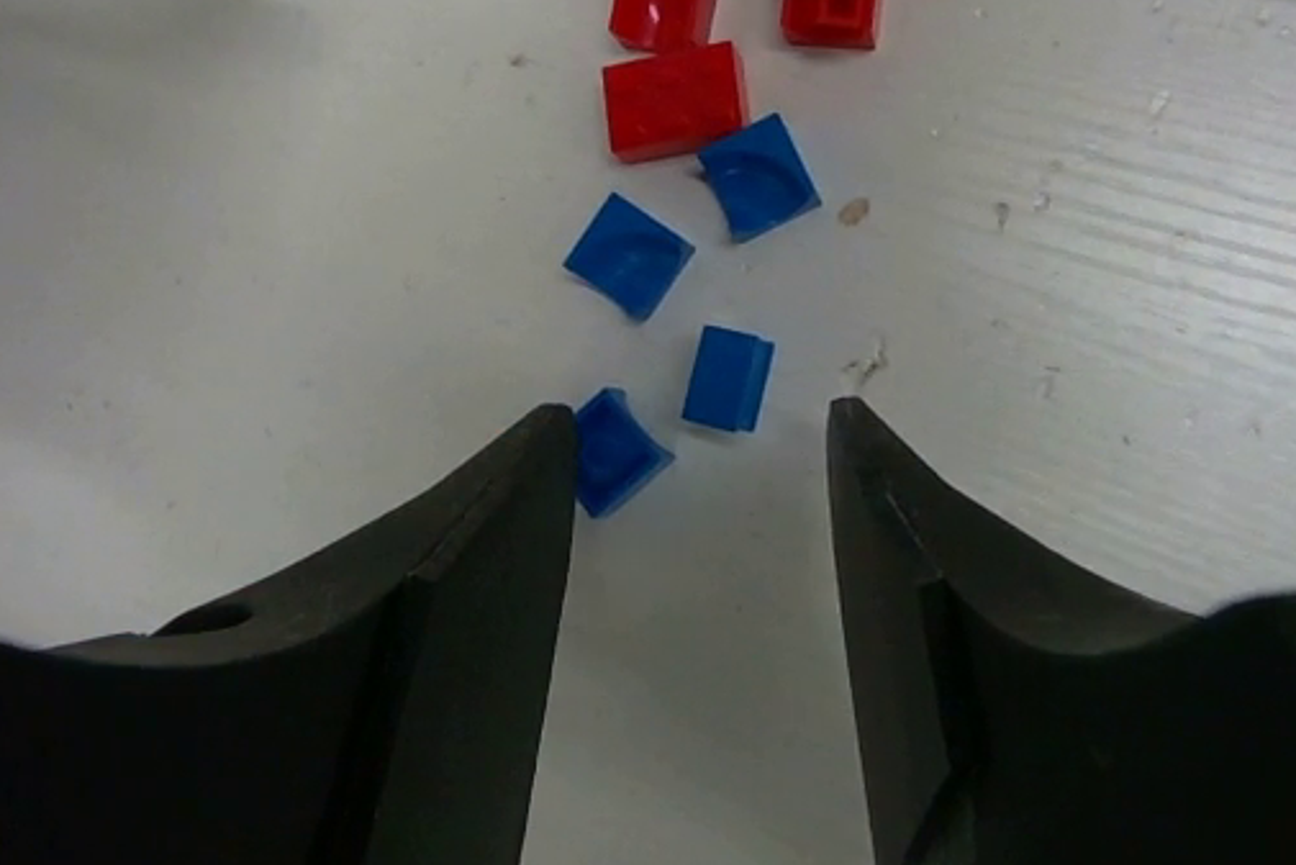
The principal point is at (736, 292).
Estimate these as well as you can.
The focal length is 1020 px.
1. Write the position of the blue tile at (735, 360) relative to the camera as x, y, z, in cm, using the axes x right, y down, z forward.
(0.0, 1.1, 16.2)
